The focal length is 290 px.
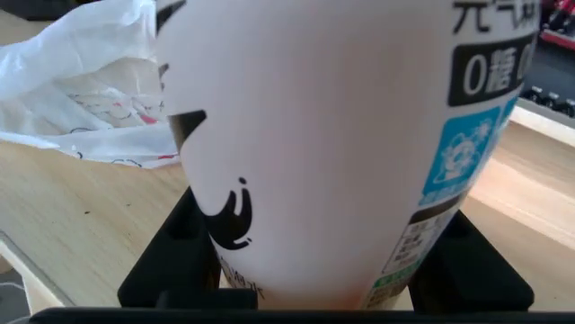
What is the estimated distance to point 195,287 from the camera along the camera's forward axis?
0.220 feet

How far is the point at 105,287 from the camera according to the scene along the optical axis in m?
0.219

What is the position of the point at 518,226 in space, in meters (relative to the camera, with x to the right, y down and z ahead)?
(0.379, 0.107, 0.484)

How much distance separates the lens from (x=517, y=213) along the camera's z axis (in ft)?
1.659

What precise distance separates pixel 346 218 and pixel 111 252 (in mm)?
249

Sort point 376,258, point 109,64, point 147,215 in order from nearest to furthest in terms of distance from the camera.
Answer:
point 376,258 → point 147,215 → point 109,64

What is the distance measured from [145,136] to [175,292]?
300 mm

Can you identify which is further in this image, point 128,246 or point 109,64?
point 109,64

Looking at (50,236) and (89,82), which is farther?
(89,82)

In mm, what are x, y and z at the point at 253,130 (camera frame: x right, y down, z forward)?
(-6, -5, 51)

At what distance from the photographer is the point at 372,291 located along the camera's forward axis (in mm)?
73

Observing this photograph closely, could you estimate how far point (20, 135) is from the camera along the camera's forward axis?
27.7cm

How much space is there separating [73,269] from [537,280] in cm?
51.0

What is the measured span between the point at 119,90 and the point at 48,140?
0.632 ft

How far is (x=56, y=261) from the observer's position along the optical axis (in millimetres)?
223

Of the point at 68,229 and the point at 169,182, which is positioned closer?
the point at 68,229

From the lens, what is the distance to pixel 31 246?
227 mm

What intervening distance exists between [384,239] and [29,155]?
0.367 meters

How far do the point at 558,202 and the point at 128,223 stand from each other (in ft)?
2.023

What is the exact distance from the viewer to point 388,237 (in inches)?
2.41

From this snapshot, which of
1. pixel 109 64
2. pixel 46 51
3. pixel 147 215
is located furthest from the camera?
pixel 109 64

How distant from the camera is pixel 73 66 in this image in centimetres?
40.6

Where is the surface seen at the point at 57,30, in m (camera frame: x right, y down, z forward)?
(-0.295, -0.167, 0.376)
